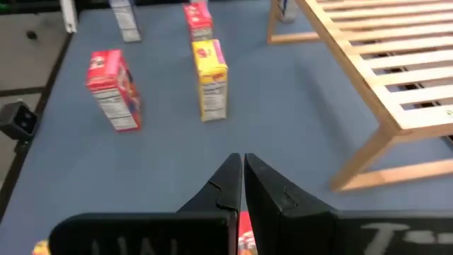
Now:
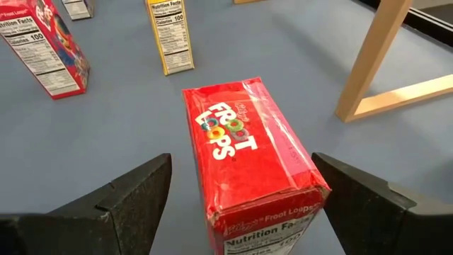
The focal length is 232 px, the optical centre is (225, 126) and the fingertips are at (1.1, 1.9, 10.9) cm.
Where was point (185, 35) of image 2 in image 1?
[223, 98]
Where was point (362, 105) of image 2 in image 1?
[355, 180]
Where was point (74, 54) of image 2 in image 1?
[135, 99]
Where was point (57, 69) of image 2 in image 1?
[125, 116]
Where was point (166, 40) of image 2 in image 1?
[208, 103]
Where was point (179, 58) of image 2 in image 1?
[215, 113]
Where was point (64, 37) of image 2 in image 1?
[130, 89]
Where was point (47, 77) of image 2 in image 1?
[117, 120]
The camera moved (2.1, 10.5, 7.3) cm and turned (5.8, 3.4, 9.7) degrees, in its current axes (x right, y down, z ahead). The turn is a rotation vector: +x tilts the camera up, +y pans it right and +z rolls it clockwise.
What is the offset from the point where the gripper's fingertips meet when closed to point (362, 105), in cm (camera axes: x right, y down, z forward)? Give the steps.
In image 1: (355, 180)
Lens distortion: small
Without the rotation = (355, 180) rotated by (-5.8, -3.4, -9.7) degrees = (349, 181)
Disparity in y = 181 - 105 = 76 px
Pixels from centre = 181 - 126 = 55 px
Depth = (focal length * move down - pixels from centre * move ahead) / disparity = (232 * 10.5 - 55 * 7.3) / 76 = (2436 - 401.5) / 76 = 2034.5 / 76 = 26.8 cm
Right of the camera ~ 16.0 cm
Down from the camera ~ -2.4 cm
From the fingertips = (right, down, depth) - fingertips = (16.0, -2.4, 26.8) - (1.1, 1.9, 10.9) = (14.9, -4.3, 15.9) cm
Would the fingertips close on that exact spot? no
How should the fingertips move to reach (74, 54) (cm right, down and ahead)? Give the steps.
In image 1: (135, 99)
Lens distortion: small
Without the rotation = (135, 99) rotated by (-5.8, -3.4, -9.7) degrees = (118, 139)
Disparity in y = 139 - 54 = 85 px
Pixels from centre = 139 - 126 = 13 px
Depth = (focal length * move down - pixels from centre * move ahead) / disparity = (232 * 10.5 - 13 * 7.3) / 85 = (2436 - 94.9) / 85 = 2341.1 / 85 = 27.5 cm
Right of the camera ~ -18.1 cm
Down from the camera ~ -8.6 cm
From the fingertips = (right, down, depth) - fingertips = (-18.1, -8.6, 27.5) - (1.1, 1.9, 10.9) = (-19.2, -10.5, 16.6) cm
Would the fingertips close on that exact spot? no
